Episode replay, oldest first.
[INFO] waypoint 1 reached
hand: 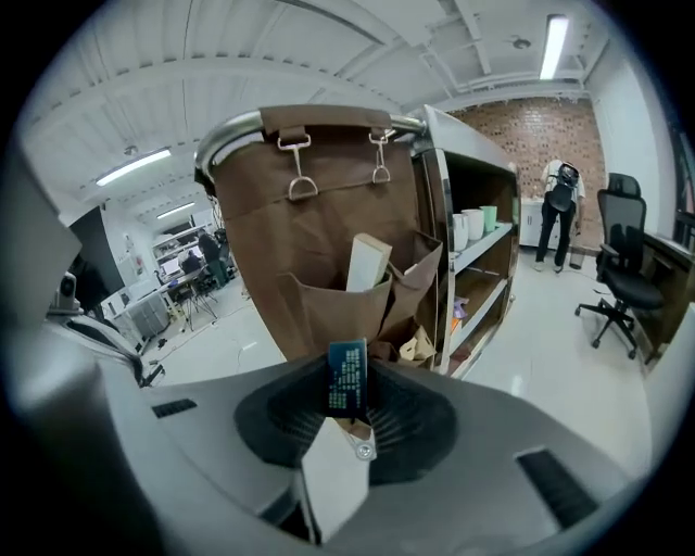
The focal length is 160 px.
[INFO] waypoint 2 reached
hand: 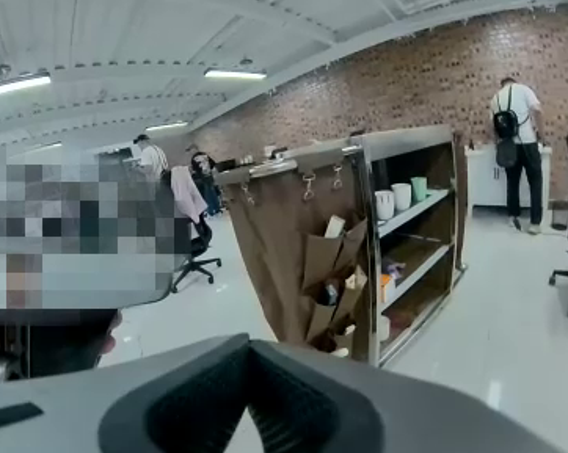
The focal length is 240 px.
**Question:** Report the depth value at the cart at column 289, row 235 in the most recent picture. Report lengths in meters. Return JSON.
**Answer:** {"result_m": 0.580}

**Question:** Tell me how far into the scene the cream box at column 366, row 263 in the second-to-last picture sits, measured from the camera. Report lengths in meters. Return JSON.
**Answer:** {"result_m": 0.139}

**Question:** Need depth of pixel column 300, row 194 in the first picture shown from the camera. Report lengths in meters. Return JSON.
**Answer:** {"result_m": 0.148}

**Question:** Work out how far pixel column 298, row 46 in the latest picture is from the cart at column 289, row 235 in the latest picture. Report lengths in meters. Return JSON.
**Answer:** {"result_m": 3.988}

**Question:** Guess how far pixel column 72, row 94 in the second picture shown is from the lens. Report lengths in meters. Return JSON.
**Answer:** {"result_m": 2.579}

